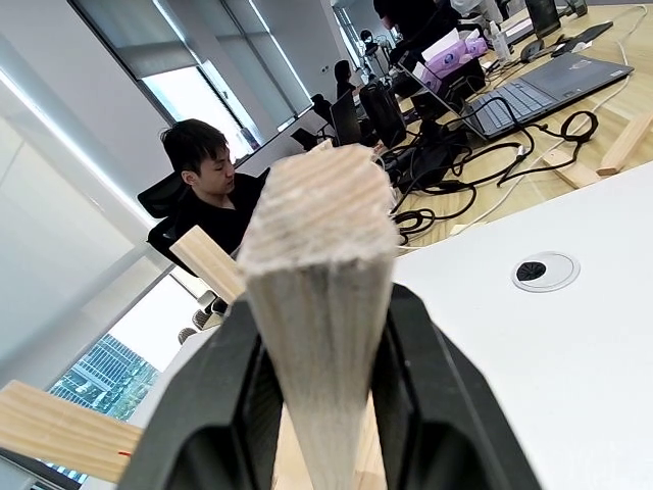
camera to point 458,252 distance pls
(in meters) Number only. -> 0.418
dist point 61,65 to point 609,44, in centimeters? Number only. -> 201.5
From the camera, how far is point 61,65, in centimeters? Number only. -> 139.4
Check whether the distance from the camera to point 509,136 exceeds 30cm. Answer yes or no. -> yes
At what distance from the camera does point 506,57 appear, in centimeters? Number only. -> 107.8
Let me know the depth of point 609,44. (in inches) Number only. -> 26.1
